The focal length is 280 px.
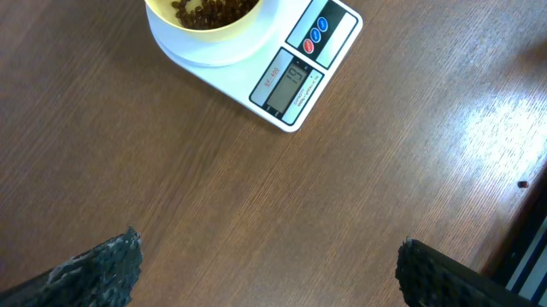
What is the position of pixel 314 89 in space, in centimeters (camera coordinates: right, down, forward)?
(4.3, -7.0, 29.7)

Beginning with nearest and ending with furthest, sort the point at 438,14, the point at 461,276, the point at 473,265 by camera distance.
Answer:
the point at 461,276
the point at 473,265
the point at 438,14

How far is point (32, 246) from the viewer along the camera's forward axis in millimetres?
309

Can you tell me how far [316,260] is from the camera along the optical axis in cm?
29.8

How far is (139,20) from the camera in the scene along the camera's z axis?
326 millimetres

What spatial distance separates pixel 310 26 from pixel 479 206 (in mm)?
267

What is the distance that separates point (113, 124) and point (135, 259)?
273 mm

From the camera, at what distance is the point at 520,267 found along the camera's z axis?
0.932 ft

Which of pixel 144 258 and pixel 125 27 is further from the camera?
pixel 125 27

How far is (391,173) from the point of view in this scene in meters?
0.30

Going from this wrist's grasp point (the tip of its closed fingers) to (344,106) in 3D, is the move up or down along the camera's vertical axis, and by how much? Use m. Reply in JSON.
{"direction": "up", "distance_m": 0.087}

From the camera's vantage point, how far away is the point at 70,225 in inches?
12.18

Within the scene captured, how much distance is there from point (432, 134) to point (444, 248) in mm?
124

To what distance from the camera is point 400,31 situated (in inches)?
12.39

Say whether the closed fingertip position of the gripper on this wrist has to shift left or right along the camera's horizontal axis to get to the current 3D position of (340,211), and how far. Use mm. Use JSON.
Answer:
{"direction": "right", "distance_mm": 73}

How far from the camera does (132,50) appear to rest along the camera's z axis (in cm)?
32.3

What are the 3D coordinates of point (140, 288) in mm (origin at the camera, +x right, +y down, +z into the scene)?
(-146, 148, 301)

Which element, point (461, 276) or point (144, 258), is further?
point (144, 258)

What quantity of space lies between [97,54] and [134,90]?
0.07 metres

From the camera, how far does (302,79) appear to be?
296 millimetres

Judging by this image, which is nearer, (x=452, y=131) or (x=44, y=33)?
(x=452, y=131)

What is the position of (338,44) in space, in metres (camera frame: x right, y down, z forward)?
(0.069, -0.119, 0.299)

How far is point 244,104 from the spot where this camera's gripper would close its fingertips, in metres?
0.22

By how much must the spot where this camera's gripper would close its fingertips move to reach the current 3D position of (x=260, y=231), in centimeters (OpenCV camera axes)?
(-1.4, 5.1, 20.7)

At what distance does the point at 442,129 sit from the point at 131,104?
35.2 cm

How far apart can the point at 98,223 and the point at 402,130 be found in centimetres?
35.5

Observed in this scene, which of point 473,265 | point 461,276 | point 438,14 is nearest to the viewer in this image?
point 461,276
